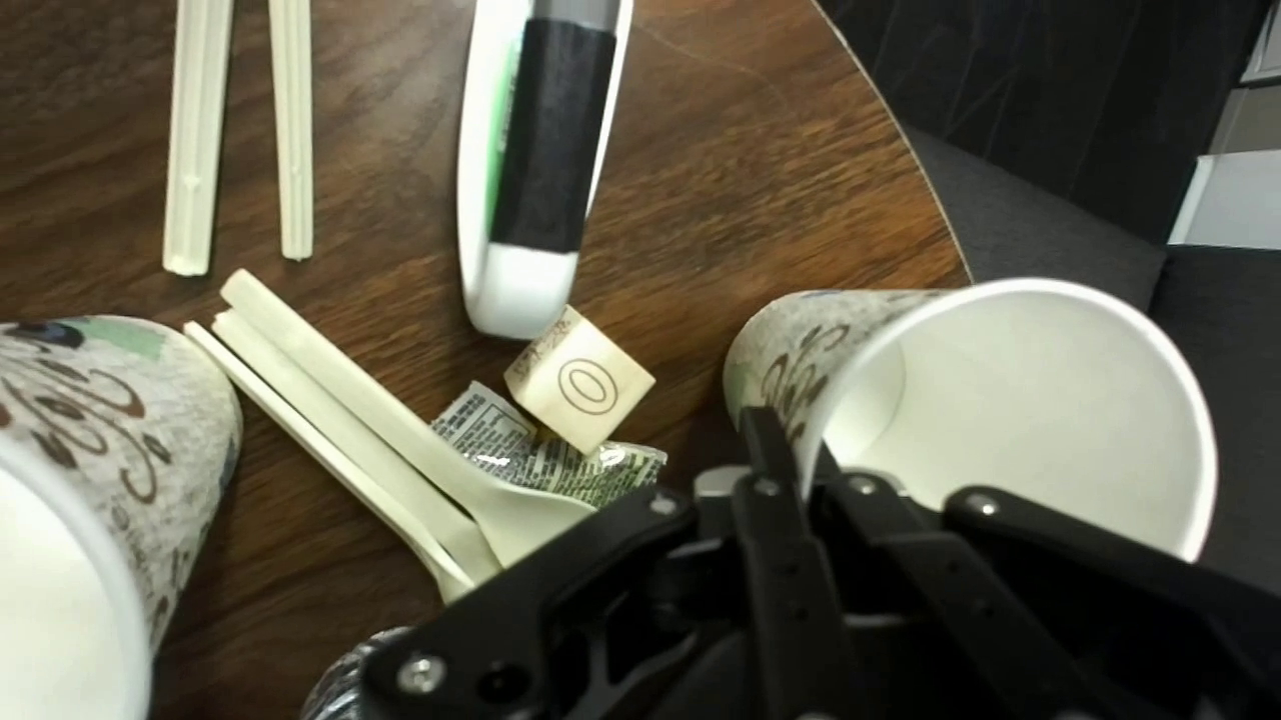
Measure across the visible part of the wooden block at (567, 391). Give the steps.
Physical size: about 3.2 cm
Edge pixels: (541, 422), (612, 341)
Size in pixels = sqrt((612 - 541)^2 + (422 - 341)^2) = 108 px
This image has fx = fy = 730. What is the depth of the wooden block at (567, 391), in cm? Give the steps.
Depth = focal length * physical size / size in pixels = 730 * 3.2 / 108 = 21.6 cm
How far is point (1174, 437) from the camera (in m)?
0.173
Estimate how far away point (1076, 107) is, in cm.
159.6
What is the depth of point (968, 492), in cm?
12.4
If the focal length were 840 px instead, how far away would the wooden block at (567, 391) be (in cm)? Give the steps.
Depth = focal length * physical size / size in pixels = 840 * 3.2 / 108 = 24.9 cm
